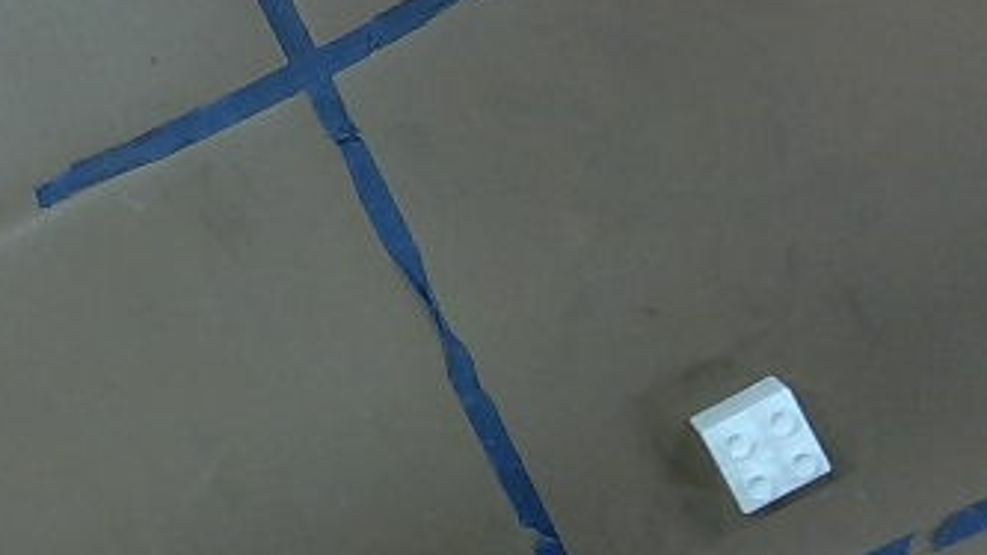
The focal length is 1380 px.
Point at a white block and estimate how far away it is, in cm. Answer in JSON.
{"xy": [760, 434], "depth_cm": 44.6}
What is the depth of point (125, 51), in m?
0.456
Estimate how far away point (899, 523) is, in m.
0.469
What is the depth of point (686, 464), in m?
0.468
